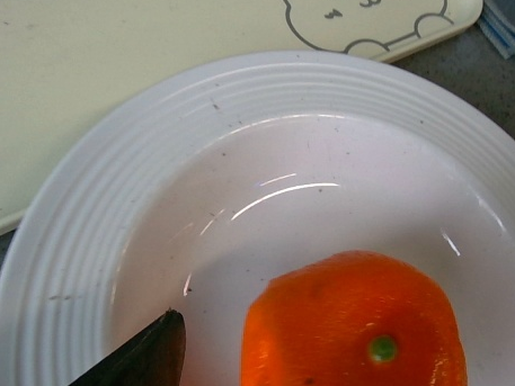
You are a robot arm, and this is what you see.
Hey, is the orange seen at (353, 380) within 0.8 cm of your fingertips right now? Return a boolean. false
